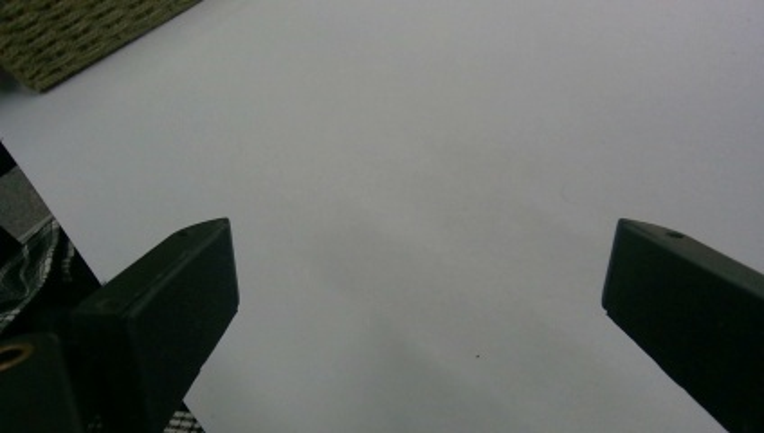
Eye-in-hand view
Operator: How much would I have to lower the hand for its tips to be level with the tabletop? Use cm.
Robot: 9.5 cm.
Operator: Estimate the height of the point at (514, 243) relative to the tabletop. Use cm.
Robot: 0.0 cm.
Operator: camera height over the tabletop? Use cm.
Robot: 19.5 cm.
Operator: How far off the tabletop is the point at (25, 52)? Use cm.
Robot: 3.2 cm.
